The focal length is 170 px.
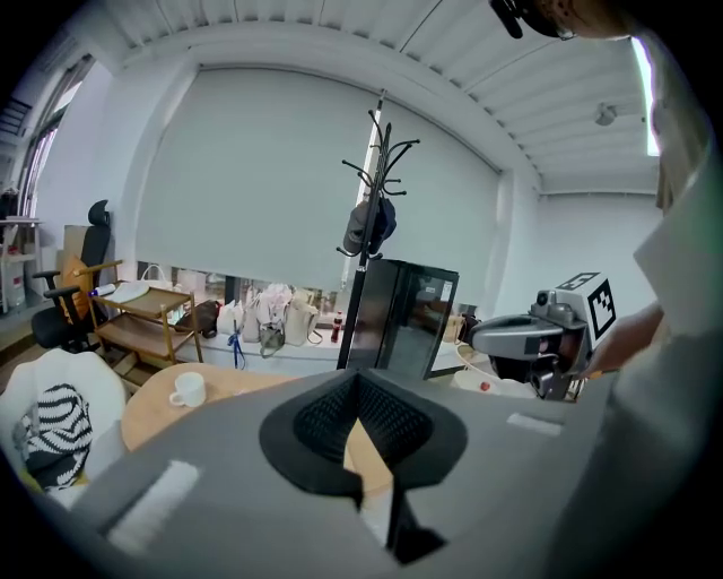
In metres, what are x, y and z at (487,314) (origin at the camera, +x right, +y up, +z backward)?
(1.610, -0.364, -1.775)

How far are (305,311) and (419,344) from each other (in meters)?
0.74

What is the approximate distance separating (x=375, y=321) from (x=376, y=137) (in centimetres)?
143.5

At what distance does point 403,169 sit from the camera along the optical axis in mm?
1228

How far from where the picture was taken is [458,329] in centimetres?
161.1

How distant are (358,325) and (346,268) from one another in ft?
1.43

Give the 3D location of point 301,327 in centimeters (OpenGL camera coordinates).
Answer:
(-36.5, -27.8, -108.0)

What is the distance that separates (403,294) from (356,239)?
34.6cm

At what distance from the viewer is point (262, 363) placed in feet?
3.38

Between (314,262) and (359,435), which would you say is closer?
(359,435)

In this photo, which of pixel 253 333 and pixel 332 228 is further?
pixel 332 228

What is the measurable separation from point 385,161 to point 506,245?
1917mm

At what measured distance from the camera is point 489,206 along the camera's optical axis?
164.9cm

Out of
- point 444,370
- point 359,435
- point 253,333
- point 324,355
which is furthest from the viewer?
point 444,370

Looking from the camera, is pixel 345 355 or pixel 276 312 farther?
pixel 276 312

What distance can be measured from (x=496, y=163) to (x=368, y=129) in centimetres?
178.4

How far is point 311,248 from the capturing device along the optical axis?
1.18 metres

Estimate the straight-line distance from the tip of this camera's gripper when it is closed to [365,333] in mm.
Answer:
936

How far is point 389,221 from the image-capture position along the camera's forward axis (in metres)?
0.72

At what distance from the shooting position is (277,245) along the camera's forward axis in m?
1.10

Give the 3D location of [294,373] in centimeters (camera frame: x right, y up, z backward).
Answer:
(-45.0, -64.3, -111.8)

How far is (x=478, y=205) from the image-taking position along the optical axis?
1577mm

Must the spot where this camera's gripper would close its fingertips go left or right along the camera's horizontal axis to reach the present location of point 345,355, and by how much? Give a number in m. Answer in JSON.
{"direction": "left", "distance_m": 0.066}

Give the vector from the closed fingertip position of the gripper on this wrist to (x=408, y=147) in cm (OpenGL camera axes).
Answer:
(19.9, 60.1, -44.3)

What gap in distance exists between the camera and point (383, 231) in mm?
731

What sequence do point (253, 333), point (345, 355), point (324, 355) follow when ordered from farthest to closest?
point (324, 355), point (253, 333), point (345, 355)

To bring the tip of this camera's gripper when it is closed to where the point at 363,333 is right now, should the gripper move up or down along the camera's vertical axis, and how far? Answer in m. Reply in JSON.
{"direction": "down", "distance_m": 0.246}
